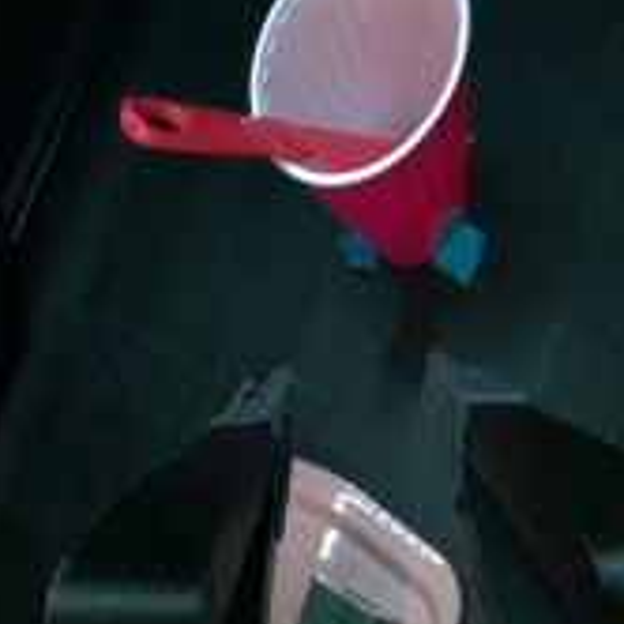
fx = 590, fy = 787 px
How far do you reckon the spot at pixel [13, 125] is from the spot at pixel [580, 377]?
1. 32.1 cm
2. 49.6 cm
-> 2
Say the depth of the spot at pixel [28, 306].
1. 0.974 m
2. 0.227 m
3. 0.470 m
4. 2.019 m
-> 3
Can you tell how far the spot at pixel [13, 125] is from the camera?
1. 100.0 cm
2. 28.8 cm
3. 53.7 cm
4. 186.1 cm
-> 3
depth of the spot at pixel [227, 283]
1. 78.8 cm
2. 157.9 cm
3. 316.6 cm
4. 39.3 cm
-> 4
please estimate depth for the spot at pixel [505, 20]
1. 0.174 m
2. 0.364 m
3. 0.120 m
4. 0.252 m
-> 2
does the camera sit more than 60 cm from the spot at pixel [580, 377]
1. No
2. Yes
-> 1
